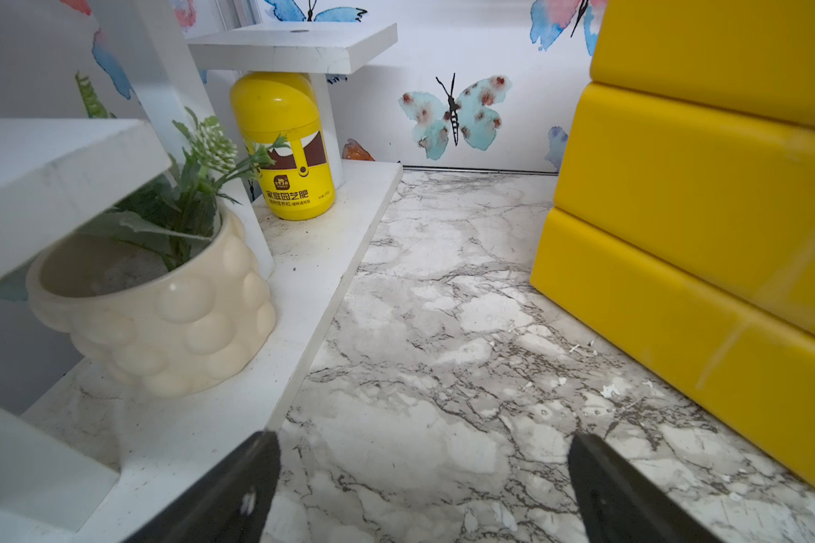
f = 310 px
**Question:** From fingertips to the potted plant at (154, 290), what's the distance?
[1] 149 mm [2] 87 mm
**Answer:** 1

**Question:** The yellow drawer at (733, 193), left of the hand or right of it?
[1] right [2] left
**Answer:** 1

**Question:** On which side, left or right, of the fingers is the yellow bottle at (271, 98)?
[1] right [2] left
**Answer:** 2

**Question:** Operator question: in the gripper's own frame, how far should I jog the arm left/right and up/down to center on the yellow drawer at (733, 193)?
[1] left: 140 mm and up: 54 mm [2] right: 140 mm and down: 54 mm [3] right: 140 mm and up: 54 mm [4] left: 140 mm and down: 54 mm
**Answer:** 3

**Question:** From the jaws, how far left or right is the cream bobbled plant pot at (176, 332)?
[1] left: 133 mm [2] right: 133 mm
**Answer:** 1

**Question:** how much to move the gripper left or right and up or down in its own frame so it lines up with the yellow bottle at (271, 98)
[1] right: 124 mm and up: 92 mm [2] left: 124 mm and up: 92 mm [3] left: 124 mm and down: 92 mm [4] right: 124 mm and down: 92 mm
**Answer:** 2

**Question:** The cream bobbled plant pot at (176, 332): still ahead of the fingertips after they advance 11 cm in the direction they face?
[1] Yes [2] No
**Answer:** 2

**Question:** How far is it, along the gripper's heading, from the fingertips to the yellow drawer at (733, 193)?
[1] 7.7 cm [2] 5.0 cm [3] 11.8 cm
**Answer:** 1

